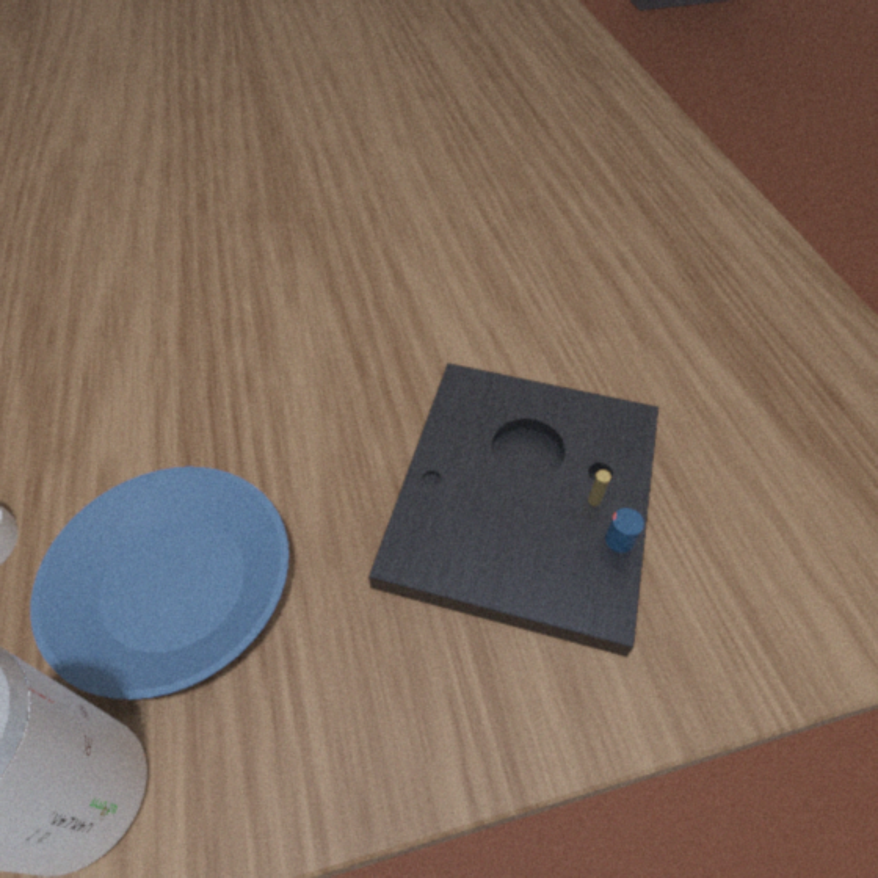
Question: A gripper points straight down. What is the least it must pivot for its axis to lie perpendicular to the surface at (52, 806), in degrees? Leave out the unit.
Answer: 90

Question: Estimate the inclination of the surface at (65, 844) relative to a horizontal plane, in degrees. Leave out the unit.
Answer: 90

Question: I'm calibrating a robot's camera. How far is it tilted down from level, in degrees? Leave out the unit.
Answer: 54

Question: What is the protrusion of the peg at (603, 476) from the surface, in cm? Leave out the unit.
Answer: 2.6

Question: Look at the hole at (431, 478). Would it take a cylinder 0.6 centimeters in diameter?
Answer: Yes

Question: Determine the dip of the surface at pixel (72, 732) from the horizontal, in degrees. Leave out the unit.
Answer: 90

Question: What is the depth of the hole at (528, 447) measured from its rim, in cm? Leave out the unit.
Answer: 1.1

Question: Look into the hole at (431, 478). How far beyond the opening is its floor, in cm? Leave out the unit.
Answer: 0.4

